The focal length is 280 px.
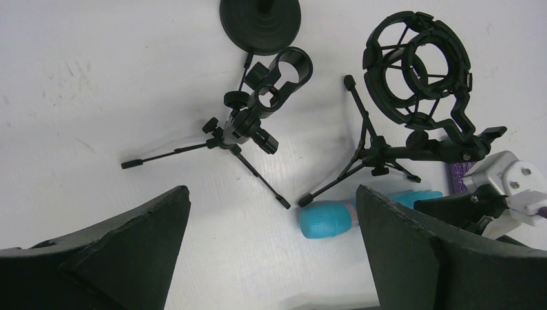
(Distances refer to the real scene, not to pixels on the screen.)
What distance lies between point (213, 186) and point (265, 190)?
6.9cm

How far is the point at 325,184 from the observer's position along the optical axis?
0.405 metres

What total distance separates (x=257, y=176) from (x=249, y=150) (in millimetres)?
40

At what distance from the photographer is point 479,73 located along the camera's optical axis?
0.478m

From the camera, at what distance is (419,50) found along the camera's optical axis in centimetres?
44.9

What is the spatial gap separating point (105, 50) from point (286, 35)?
0.228 m

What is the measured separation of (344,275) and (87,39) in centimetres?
46.2

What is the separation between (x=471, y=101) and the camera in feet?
1.554

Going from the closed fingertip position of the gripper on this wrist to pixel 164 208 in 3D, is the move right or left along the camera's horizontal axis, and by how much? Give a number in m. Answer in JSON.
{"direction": "left", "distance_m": 0.045}

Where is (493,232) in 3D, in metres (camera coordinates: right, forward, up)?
(0.193, 0.247, -0.066)

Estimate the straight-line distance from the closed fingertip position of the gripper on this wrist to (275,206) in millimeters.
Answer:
242

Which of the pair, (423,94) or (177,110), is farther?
(177,110)

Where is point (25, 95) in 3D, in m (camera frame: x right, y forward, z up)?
(-0.288, 0.316, 0.072)

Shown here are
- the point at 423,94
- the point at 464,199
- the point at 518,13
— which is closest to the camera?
the point at 423,94

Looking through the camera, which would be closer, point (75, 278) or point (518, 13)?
point (75, 278)

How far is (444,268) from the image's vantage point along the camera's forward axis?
0.072 m

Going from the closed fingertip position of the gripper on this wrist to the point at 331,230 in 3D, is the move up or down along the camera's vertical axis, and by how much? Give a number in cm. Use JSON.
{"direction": "down", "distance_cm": 7.5}

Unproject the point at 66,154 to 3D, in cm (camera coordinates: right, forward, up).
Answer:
(-24.9, 32.5, 0.5)

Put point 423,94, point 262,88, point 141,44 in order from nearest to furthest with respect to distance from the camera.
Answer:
1. point 262,88
2. point 423,94
3. point 141,44

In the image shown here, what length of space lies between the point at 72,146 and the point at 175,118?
0.122 meters

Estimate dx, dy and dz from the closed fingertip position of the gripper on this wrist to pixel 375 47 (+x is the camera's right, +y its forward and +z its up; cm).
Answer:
(7.8, 6.7, 10.4)

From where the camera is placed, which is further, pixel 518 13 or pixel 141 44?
pixel 518 13

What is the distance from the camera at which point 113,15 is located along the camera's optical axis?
34.0 cm

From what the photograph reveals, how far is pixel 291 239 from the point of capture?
392 mm

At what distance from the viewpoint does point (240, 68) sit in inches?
14.84

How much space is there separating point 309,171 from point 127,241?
327 mm

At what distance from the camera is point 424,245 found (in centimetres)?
8.3
